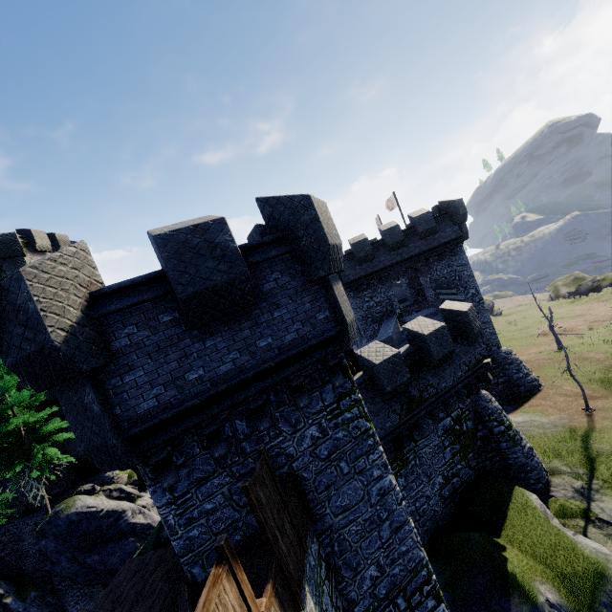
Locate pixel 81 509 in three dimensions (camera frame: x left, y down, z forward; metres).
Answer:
(14.26, 12.92, 19.45)

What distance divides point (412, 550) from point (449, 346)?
8.82 meters

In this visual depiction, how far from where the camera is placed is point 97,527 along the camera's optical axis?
777 inches

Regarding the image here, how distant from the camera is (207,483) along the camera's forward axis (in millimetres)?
6133

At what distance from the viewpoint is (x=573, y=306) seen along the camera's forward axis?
5125 cm

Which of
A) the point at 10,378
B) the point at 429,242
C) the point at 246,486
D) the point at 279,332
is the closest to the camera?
the point at 246,486

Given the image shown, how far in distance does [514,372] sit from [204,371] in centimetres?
2532

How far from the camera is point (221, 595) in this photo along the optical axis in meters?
3.39

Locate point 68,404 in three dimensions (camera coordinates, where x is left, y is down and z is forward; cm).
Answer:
(411, 170, 529)

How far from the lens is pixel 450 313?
15.9 metres

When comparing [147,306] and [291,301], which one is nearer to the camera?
[147,306]

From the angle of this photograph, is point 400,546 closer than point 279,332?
No

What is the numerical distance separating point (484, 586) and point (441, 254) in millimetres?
19719

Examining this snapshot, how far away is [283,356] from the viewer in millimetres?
6492

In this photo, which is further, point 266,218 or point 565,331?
point 565,331

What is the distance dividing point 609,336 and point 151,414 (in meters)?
41.2

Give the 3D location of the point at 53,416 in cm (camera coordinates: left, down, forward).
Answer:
(1994, 871, 2412)

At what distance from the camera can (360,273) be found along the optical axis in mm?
24484

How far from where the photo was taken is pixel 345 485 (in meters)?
7.27

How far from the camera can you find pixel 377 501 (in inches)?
297

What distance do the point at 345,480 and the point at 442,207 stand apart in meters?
22.4

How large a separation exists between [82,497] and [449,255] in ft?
102

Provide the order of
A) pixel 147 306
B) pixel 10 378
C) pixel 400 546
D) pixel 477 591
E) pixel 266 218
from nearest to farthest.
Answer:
pixel 147 306 < pixel 266 218 < pixel 400 546 < pixel 477 591 < pixel 10 378
